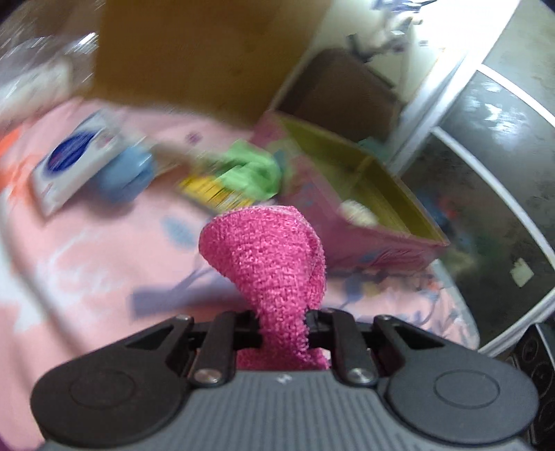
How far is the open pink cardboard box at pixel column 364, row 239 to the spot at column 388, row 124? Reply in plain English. The direct distance between the open pink cardboard box at pixel column 364, row 239 and the spot at column 388, row 124 works out to 0.53 m.
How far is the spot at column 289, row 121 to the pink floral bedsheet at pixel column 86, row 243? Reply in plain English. The direct distance between the spot at column 289, row 121 and the pink floral bedsheet at pixel column 86, row 243 works out to 0.42 m.
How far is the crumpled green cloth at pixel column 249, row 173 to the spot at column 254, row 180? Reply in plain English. The direct distance between the crumpled green cloth at pixel column 249, row 173 and the spot at column 254, row 180 works out to 0.01 m.
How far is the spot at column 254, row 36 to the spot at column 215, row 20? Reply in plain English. The direct distance between the spot at column 254, row 36 and the spot at column 215, row 20 works out to 0.08 m.
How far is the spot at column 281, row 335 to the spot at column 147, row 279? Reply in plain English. The direct distance between the spot at column 281, row 335 and the spot at column 147, row 279 works out to 0.13 m.
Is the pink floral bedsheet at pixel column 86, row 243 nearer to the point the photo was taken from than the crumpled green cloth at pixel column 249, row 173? Yes
